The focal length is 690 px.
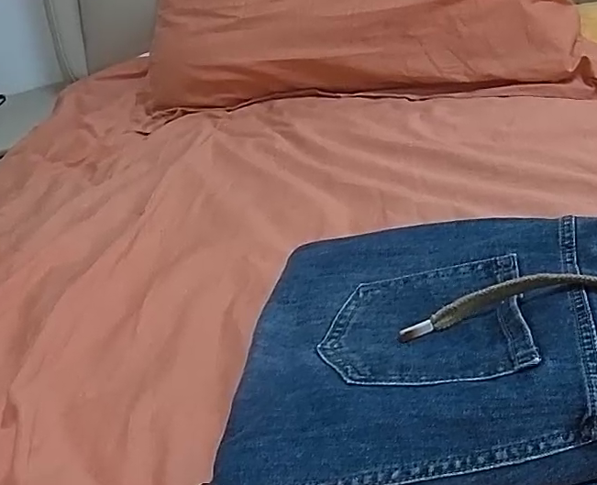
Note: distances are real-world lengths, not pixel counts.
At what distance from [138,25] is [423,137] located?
673 millimetres

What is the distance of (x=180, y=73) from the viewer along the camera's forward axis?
0.944m

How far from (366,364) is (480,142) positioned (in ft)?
1.322

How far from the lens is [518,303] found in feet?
1.314

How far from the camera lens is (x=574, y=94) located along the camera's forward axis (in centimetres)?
78.6

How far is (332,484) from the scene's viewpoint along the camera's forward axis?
1.058ft

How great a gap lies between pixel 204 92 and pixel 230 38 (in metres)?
0.083

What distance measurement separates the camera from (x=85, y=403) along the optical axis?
45.2 cm

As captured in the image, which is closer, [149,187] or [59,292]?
[59,292]

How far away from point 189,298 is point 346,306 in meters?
0.157

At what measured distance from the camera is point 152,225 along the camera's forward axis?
0.668 m

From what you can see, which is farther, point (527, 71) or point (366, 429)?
point (527, 71)

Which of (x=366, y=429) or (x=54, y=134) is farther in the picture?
(x=54, y=134)

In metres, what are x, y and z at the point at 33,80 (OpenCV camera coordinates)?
(-0.580, -0.363, 1.382)

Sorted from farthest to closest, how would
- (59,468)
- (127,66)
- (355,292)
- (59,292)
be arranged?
(127,66) > (59,292) > (355,292) > (59,468)

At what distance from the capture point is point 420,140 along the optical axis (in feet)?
2.419

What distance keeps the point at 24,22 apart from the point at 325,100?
816 mm

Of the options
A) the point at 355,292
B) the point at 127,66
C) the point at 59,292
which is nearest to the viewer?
the point at 355,292

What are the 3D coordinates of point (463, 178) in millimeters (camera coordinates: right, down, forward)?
(160, -65, 653)

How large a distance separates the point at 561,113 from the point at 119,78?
0.740m

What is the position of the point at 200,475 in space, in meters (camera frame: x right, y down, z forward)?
(-0.060, 0.135, 0.382)

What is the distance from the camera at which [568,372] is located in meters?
0.338

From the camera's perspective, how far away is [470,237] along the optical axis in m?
0.482
